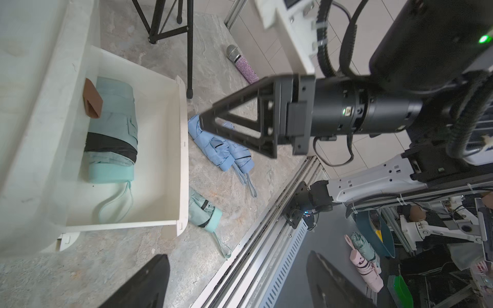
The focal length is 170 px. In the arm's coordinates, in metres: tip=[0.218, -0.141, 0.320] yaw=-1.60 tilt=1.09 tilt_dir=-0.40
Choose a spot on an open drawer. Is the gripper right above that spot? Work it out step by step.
Open drawer: pixel (182, 149)
Where the gripper would land: (143, 263)
Error right in the picture ≈ -0.001 m
Error up in the picture ≈ 0.154 m
Picture right, in the arm's axes = (cos(yaw), sin(yaw)) = (cos(-1.60), sin(-1.60)) = (-0.029, -1.000)
Picture up, in the arm's axes = (-sin(yaw), cos(yaw)) = (1.000, -0.029)
Move = error right * picture right + error up * picture up = -0.001 * (-0.029, -1.000) + 0.154 * (1.000, -0.029) = (0.154, -0.003) m
Goal = tip + move = (0.218, -0.141) + (0.154, -0.003) = (0.372, -0.144) m
Length of the move = sqrt(0.154^2 + (-0.003)^2) = 0.154 m
Lined up (within 0.02 m)? 0.154 >= 0.02, so no
